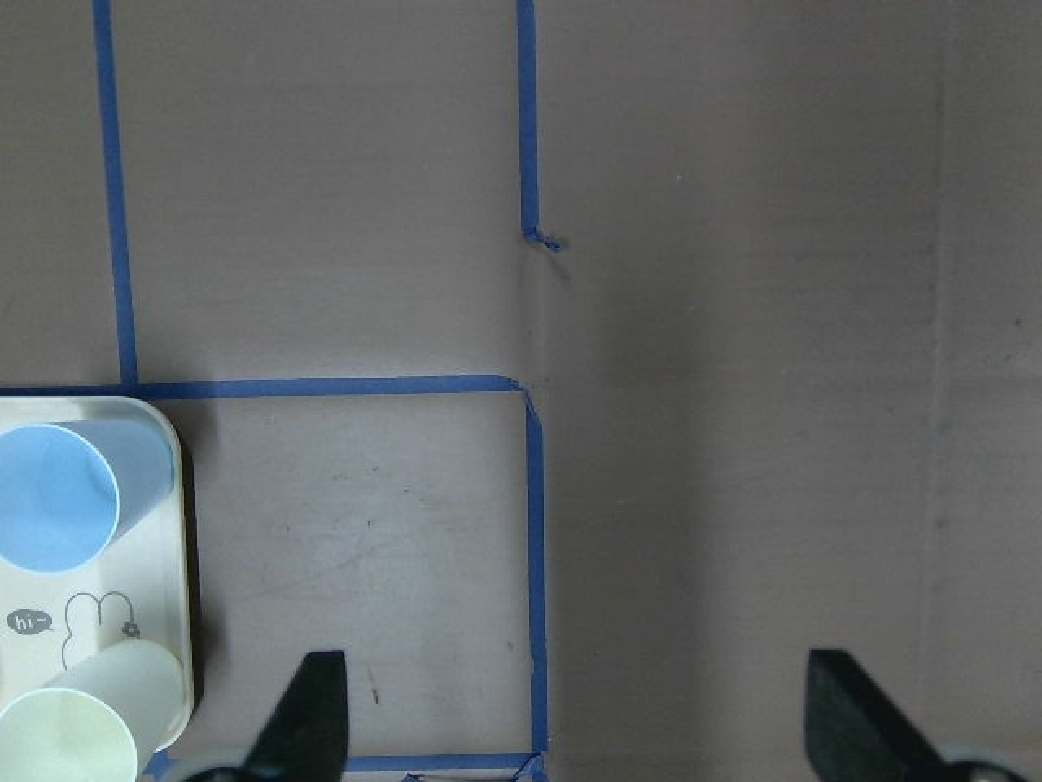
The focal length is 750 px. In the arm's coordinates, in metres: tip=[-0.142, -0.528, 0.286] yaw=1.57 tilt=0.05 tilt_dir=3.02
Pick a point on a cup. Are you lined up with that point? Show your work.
Cup: pixel (82, 481)
Spot straight below the gripper: (547, 458)
Error right in the image ≈ -0.277 m
Error up in the image ≈ -0.006 m
Image right, in the arm's axes = (cos(yaw), sin(yaw)) = (cos(1.57), sin(1.57)) = (0.001, 1.000)
Image up, in the arm's axes = (-sin(yaw), cos(yaw)) = (-1.000, 0.001)
Move = error right × image right + error up × image up = -0.277 × (0.001, 1.000) + (-0.006) × (-1.000, 0.001) = (0.006, -0.277) m
New position = tip + move = (-0.142, -0.528) + (0.006, -0.277) = (-0.136, -0.805) m
Distance to move = √(0.006² + (-0.277)²) = 0.277 m
Lined up (within 0.02 m)? 0.277 ≥ 0.02, so no
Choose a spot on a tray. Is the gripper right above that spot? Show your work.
Tray: pixel (62, 618)
Spot straight below the gripper: (547, 458)
Error right in the image ≈ -0.304 m
Error up in the image ≈ -0.094 m
Image right, in the arm's axes = (cos(yaw), sin(yaw)) = (cos(1.57), sin(1.57)) = (0.001, 1.000)
Image up, in the arm's axes = (-sin(yaw), cos(yaw)) = (-1.000, 0.001)
Move = error right × image right + error up × image up = -0.304 × (0.001, 1.000) + (-0.094) × (-1.000, 0.001) = (0.094, -0.304) m
New position = tip + move = (-0.142, -0.528) + (0.094, -0.304) = (-0.048, -0.832) m
Distance to move = √(0.094² + (-0.304)²) = 0.318 m
Lined up (within 0.02 m)? 0.318 ≥ 0.02, so no
